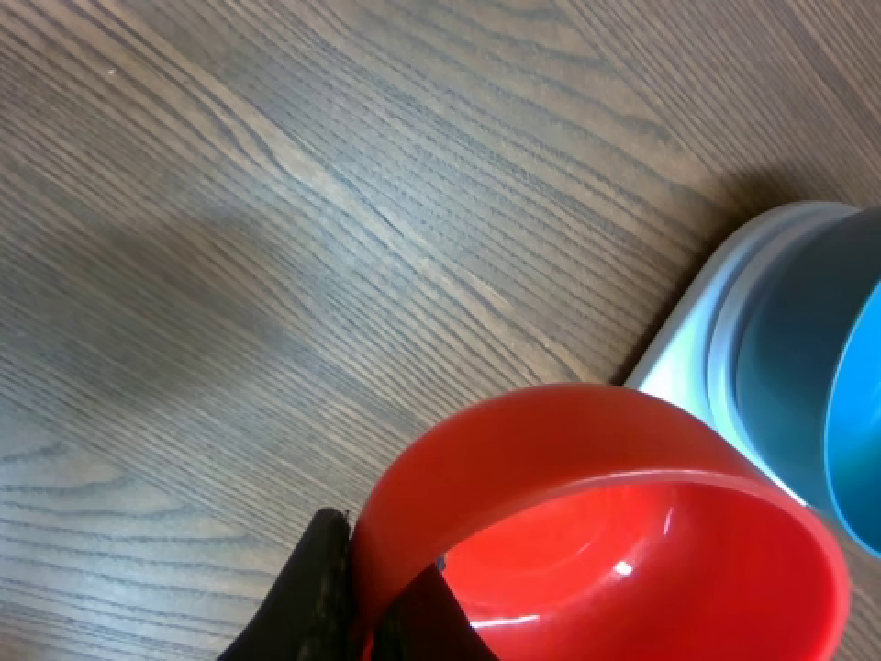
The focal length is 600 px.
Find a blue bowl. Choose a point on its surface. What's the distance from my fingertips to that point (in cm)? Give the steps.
Where the fingertips would meet: at (366, 543), depth ≈ 9.5 cm
Blue bowl: at (858, 439), depth ≈ 32.2 cm
Forward = object depth - fingertip depth = 32.2 - 9.5 = 22.7 cm
Right of the fingertips ≈ 26.6 cm
Down from the fingertips ≈ 2.5 cm
Straight-line distance = √(forward² + right² + down²) = √(22.7² + 26.6² + 2.5²) = 35.1 cm
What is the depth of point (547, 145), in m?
0.28
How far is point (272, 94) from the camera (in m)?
0.24
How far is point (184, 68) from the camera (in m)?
0.23
